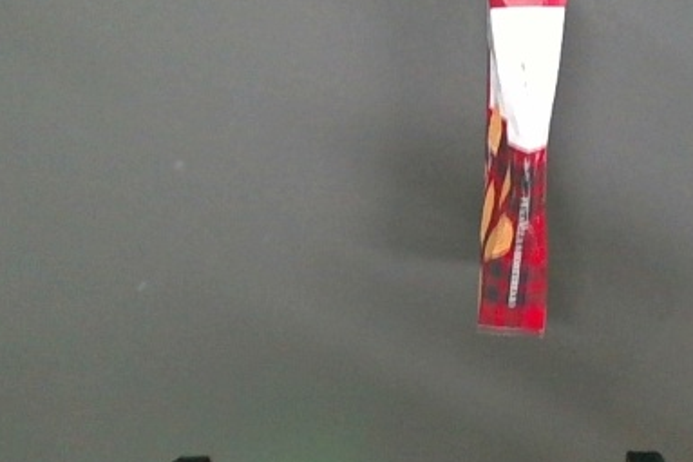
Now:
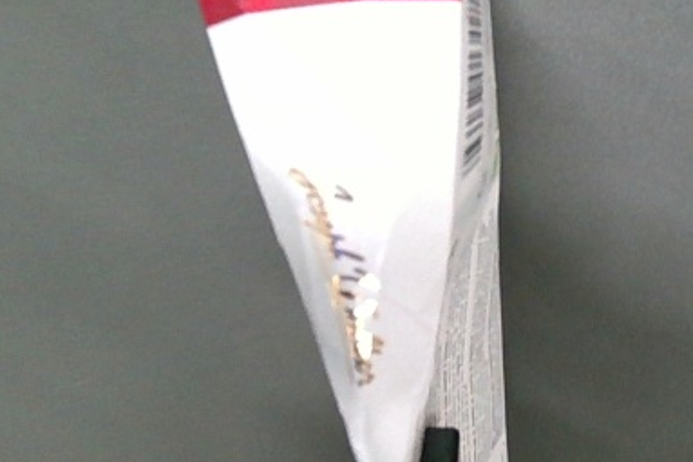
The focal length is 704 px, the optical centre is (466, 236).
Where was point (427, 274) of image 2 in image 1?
[533, 87]
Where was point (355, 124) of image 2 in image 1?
[514, 38]
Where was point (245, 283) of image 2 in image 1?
[412, 110]
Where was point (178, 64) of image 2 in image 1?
out of view
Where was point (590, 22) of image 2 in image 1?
out of view
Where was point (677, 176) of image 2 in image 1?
[626, 62]
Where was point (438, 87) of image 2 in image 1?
[540, 28]
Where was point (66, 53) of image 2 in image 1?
out of view
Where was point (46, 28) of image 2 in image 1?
out of view
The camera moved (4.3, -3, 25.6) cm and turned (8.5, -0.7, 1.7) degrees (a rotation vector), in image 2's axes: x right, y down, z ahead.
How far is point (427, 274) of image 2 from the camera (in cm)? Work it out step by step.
Match in image 1: (533, 87)
Lens distortion: small
Corrected for the turn = (533, 87) rotated by (-8.5, 0.7, -1.7) degrees = (537, 191)
Disparity in x = 537 - 427 = 110 px
Pixels from centre = 537 - 466 = 71 px
Depth = (focal length * move right - pixels from centre * move ahead) / disparity = (704 * 4.3 - 71 * 25.6) / 110 = (3027.2 - 1817.6) / 110 = 1209.6 / 110 = 11.0 cm
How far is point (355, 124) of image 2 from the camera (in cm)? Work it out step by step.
Match in image 1: (514, 38)
Lens distortion: small
Corrected for the turn = (514, 38) rotated by (-8.5, 0.7, -1.7) degrees = (517, 145)
Disparity in x = 517 - 355 = 162 px
Pixels from centre = 517 - 466 = 51 px
Depth = (focal length * move right - pixels from centre * move ahead) / disparity = (704 * 4.3 - 51 * 25.6) / 162 = (3027.2 - 1305.6) / 162 = 1721.6 / 162 = 10.6 cm
